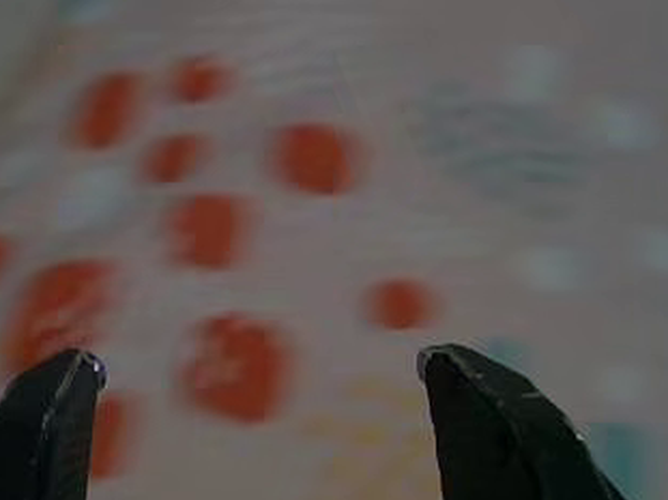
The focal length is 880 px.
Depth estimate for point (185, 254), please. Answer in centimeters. Around 28.4 centimeters.
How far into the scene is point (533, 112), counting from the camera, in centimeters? That's 33.4 centimeters.
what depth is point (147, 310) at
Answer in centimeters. The depth is 27.3 centimeters.
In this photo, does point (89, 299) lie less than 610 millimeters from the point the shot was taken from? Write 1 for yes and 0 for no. 1
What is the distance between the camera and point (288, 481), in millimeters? It's about 247 millimeters away.
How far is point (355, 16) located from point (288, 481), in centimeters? 18.6 centimeters or so.
